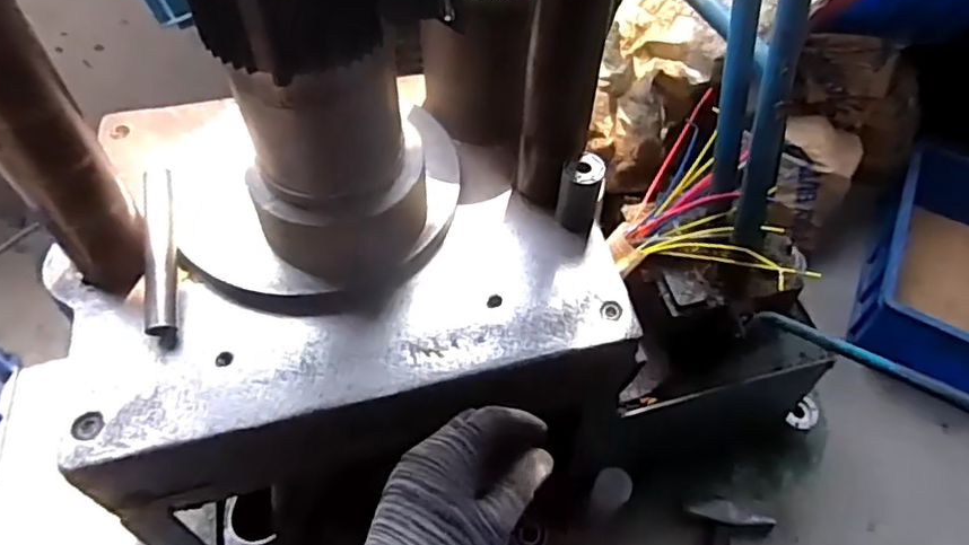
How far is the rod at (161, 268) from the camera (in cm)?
58.8
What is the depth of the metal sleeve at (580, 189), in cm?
65.3
